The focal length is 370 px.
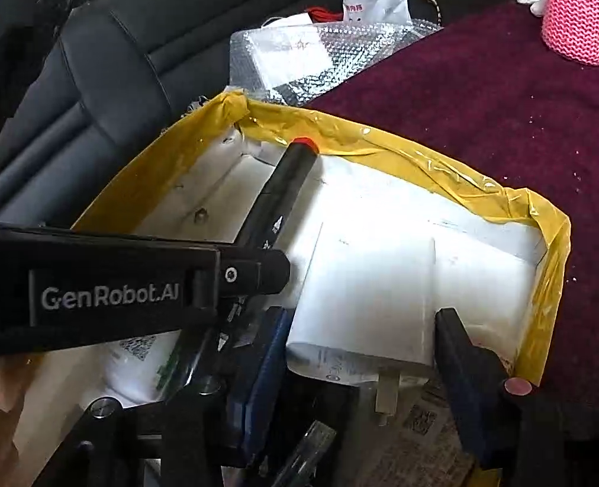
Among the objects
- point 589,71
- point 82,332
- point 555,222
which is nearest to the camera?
point 82,332

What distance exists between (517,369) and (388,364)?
45mm

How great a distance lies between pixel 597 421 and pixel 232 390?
86 mm

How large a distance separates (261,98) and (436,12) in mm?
555

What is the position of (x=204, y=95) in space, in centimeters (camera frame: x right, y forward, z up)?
(-25.6, 86.9, 37.5)

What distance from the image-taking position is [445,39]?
0.901 feet

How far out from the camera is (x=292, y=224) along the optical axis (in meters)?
0.173

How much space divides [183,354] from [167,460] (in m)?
0.089

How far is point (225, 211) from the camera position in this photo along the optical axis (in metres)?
0.191

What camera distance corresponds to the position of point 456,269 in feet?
0.446

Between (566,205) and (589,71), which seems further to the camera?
(589,71)

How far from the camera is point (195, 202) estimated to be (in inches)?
7.67

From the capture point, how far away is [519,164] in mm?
176

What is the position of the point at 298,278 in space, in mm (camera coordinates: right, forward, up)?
(-1, 158, -15)

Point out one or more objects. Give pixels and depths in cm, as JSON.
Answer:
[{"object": "marker", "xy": [282, 193], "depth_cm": 16.0}, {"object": "white charger", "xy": [364, 294], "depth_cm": 11.1}, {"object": "black sofa", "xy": [157, 39], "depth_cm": 79.2}, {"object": "box", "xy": [424, 163], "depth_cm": 14.0}]

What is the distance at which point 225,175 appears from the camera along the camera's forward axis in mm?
201

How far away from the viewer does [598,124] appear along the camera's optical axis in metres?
0.179

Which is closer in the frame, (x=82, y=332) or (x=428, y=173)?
(x=82, y=332)
